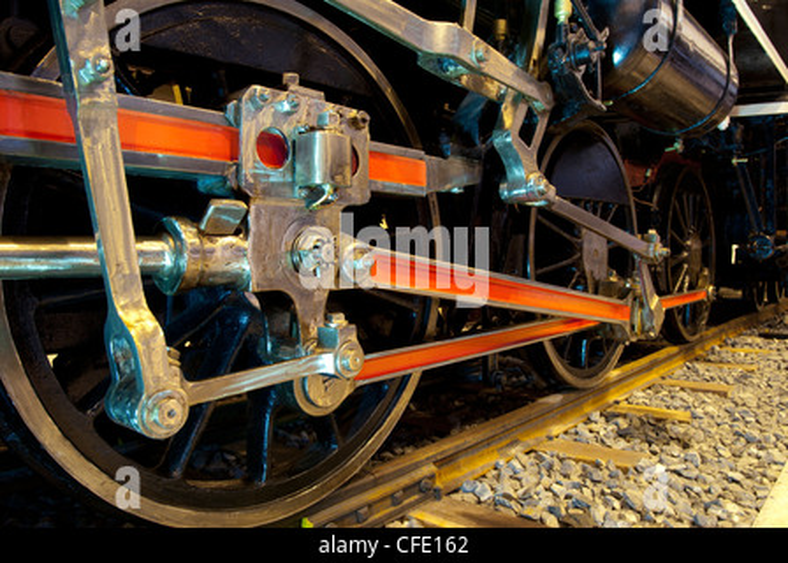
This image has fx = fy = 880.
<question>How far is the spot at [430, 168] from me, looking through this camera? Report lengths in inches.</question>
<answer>The depth is 114.7 in.</answer>
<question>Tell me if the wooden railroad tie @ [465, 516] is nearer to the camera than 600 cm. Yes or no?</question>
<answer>Yes.</answer>
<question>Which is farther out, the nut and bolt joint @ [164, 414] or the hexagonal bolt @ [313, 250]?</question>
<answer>The hexagonal bolt sits farther back.</answer>
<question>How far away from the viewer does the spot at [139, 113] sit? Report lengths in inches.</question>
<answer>It's roughly 85.1 in from the lens.</answer>
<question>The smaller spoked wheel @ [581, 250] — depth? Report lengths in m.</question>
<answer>Roughly 4.000 m from the viewpoint.</answer>
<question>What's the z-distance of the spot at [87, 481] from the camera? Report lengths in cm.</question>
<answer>Approximately 221.3 cm.</answer>
